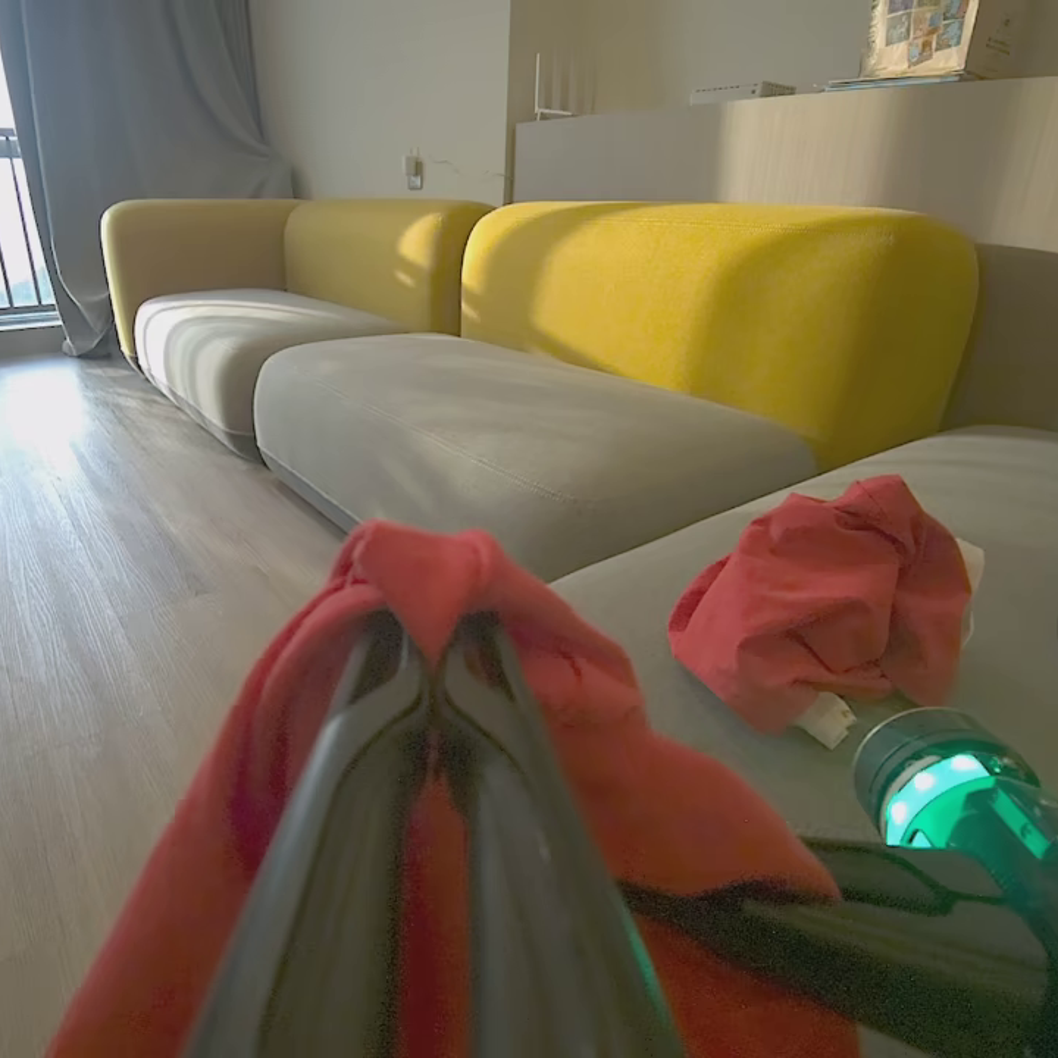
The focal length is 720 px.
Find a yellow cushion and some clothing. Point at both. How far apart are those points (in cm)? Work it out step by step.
Yellow cushion: pixel (786, 310), depth ≈ 115.0 cm
Clothing: pixel (826, 612), depth ≈ 44.5 cm
Offset across the image ≈ 48.8 cm
Depth offset = 115.0 - 44.5 = 70.5 cm
Total distance = sqrt(offset across the image^2 + depth offset^2) = sqrt(48.8^2 + 70.5^2) = 85.7 cm
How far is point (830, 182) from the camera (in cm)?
133.9
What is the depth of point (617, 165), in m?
1.754
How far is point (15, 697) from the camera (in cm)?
105.6
